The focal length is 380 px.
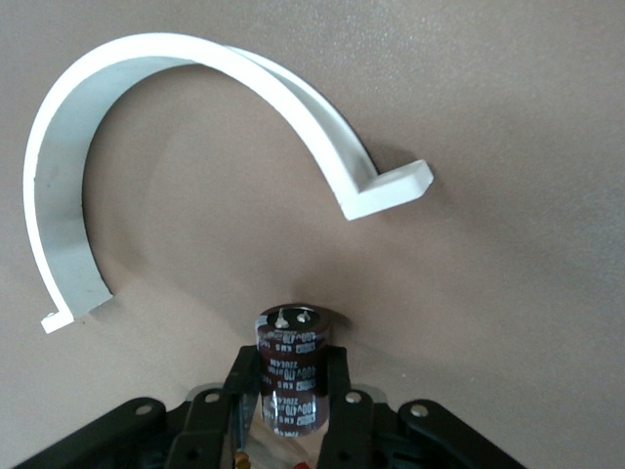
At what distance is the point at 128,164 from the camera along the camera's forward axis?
0.568 feet

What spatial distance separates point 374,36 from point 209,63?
5.5 cm

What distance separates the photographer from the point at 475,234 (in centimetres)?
13.4

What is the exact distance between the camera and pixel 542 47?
0.112m

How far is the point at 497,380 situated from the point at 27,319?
267 millimetres

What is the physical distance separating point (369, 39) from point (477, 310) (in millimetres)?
104

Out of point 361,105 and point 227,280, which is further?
point 227,280

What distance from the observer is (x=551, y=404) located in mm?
145

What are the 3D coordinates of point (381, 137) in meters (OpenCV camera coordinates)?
(0.023, -0.036, 0.134)

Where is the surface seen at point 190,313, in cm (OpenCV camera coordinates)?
(-6.3, 3.7, 19.0)

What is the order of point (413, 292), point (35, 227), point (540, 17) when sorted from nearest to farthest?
1. point (540, 17)
2. point (413, 292)
3. point (35, 227)

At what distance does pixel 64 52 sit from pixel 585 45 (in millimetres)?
198

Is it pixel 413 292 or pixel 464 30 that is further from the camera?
pixel 413 292

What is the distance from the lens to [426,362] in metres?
0.156

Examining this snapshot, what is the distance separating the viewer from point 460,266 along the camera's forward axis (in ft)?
0.458

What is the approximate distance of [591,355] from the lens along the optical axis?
0.134 m

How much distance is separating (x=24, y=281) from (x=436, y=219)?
23.7 centimetres

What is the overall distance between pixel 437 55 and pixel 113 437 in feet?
0.477

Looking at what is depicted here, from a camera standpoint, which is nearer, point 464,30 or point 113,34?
point 464,30

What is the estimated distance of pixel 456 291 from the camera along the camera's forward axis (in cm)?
14.3

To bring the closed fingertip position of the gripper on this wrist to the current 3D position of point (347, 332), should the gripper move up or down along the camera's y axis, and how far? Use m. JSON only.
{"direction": "up", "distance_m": 0.022}

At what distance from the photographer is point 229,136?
0.153m

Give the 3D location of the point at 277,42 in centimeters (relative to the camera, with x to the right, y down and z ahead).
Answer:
(-1.4, -7.0, 13.5)

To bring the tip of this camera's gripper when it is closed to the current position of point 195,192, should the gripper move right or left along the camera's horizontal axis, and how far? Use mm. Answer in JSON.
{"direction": "left", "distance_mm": 42}

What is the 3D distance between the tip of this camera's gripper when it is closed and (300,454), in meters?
0.056

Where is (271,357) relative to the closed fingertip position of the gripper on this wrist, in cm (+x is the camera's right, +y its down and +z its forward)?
(-0.6, -1.7, -2.1)

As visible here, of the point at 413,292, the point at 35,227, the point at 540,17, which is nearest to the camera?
the point at 540,17
